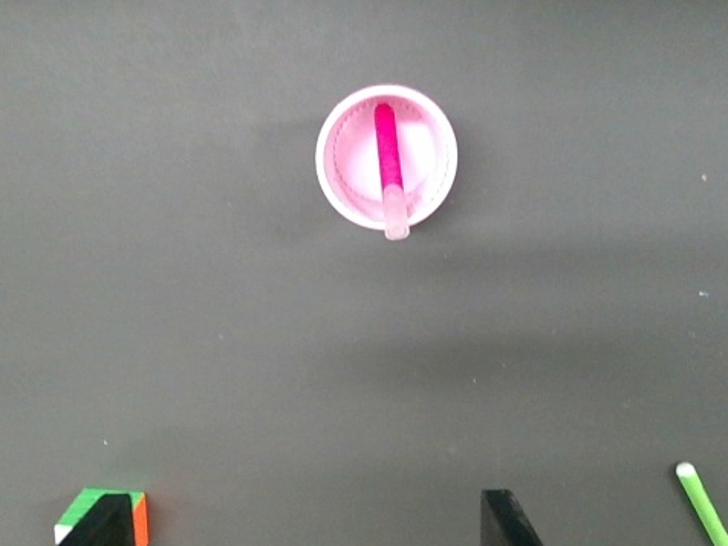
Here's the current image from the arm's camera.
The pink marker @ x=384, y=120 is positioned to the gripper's right.
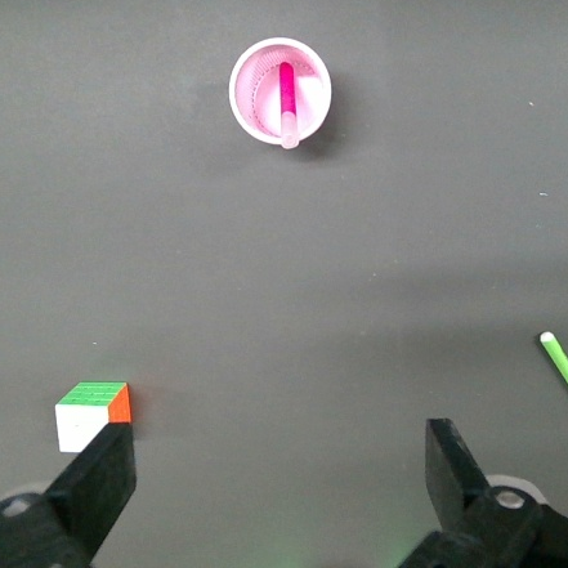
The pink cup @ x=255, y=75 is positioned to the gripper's left.
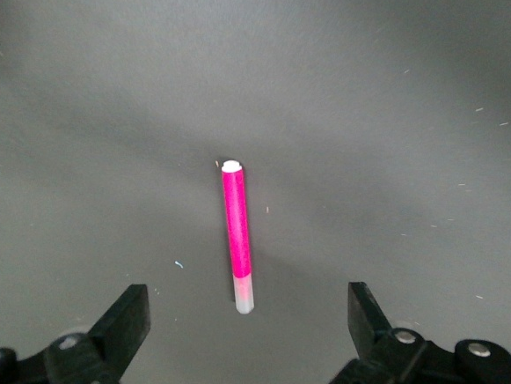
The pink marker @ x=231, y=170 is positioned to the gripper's left.
